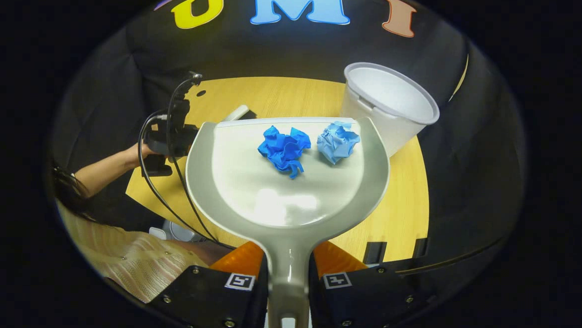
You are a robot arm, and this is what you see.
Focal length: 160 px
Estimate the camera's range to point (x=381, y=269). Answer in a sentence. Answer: The camera sees point (x=381, y=269) at a depth of 65 millimetres.
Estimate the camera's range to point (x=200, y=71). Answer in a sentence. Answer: The camera sees point (x=200, y=71) at a depth of 519 millimetres.
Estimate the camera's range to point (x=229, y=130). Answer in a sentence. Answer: The camera sees point (x=229, y=130) at a depth of 191 millimetres.
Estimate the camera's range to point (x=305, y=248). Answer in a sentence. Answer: The camera sees point (x=305, y=248) at a depth of 106 millimetres.
